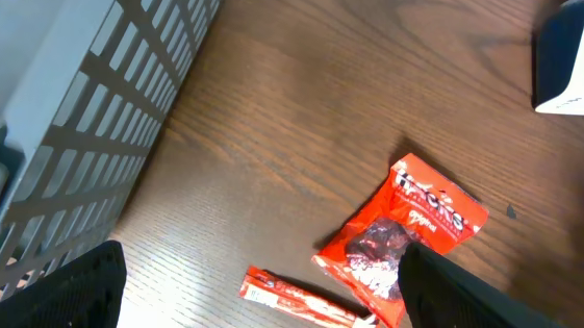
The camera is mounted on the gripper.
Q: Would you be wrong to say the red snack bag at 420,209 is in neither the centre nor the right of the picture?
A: yes
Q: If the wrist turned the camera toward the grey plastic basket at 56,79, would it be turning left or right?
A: left
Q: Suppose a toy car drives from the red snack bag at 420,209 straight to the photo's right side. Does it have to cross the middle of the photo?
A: no
